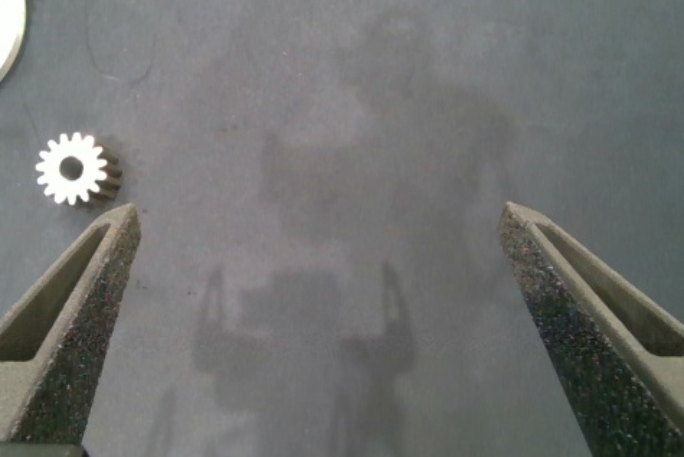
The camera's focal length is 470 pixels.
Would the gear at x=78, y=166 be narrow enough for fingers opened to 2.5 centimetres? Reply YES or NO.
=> NO.
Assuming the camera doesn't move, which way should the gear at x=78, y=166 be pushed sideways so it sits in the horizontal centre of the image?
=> Right.
